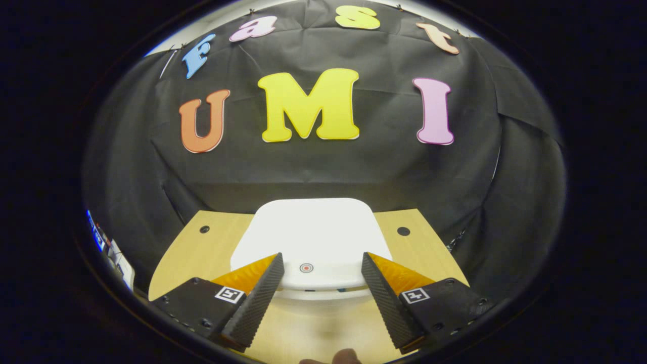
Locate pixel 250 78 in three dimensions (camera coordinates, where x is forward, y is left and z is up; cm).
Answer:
(42.1, 27.7, 46.9)

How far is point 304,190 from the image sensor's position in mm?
616

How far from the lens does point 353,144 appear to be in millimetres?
531

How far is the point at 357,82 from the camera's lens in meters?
0.428

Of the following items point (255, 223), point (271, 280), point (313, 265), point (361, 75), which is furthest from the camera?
point (361, 75)

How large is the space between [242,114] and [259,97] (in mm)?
93

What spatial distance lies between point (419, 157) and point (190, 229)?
102.8cm

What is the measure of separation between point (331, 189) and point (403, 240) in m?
0.357

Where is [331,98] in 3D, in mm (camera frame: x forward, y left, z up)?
(460, -24, 337)

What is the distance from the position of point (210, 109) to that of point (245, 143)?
26.9 centimetres

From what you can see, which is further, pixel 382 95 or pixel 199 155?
pixel 199 155

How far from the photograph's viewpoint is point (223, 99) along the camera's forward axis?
45.4 cm

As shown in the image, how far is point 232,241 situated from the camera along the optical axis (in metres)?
0.508

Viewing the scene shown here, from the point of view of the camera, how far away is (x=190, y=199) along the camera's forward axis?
65.8 cm

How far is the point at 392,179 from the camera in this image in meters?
0.585

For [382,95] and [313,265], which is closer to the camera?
[313,265]

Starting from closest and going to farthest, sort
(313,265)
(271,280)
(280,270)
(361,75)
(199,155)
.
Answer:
(271,280) < (280,270) < (313,265) < (361,75) < (199,155)

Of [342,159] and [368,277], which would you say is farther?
[342,159]

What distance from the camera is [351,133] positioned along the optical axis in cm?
51.5

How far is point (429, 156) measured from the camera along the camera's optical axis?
523 millimetres

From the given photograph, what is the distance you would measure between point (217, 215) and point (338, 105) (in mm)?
743

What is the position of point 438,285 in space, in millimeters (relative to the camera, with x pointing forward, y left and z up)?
(60, -68, -66)

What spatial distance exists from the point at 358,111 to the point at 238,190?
0.584 m
